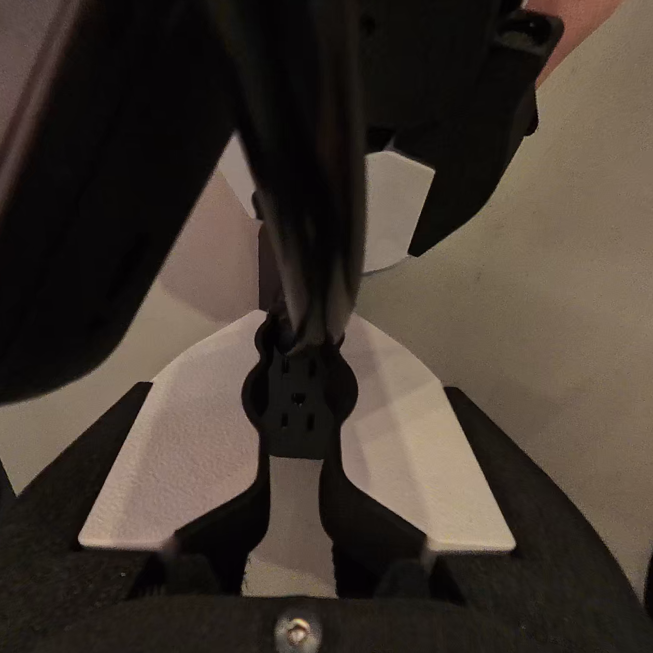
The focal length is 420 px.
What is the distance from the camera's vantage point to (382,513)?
67 mm

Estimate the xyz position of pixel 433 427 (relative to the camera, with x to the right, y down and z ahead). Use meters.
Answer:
(0.021, 0.021, 0.085)

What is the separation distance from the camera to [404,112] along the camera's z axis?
88 mm

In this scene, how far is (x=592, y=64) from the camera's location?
0.591ft

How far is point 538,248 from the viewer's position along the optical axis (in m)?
0.200

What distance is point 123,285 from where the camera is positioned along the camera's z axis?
4.1cm

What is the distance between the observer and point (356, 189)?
0.047 m

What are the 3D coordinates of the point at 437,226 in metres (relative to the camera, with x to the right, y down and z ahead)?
(0.030, -0.028, 0.120)

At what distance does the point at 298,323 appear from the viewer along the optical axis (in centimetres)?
6.7

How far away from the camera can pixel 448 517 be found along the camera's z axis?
2.64 inches

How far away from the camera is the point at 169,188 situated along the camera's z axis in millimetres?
39

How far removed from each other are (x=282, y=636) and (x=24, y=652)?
3.1 cm

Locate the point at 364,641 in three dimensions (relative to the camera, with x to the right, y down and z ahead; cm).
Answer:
(0.4, 3.7, 4.8)
